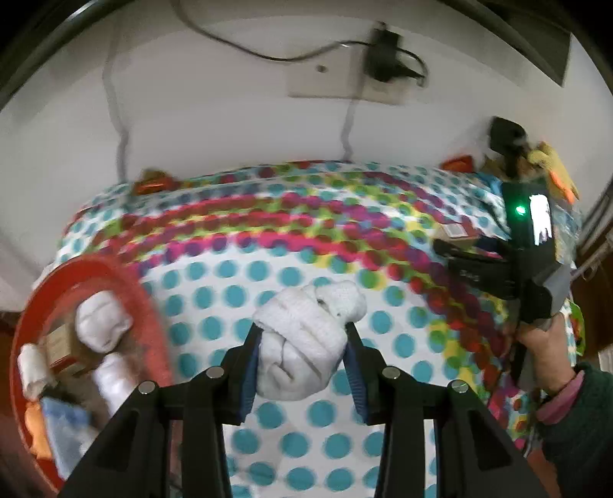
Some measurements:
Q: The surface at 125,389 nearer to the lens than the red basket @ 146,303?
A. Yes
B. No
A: A. Yes
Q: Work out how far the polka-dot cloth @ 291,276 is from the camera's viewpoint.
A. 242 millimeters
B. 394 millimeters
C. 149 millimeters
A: A. 242 millimeters
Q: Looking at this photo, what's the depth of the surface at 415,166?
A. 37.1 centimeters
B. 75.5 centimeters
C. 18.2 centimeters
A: A. 37.1 centimeters
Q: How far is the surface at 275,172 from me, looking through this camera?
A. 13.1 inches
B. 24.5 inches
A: A. 13.1 inches
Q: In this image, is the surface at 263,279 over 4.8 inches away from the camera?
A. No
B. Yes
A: B. Yes
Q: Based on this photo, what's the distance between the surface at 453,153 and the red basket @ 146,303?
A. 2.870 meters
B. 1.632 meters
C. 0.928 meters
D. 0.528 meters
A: D. 0.528 meters
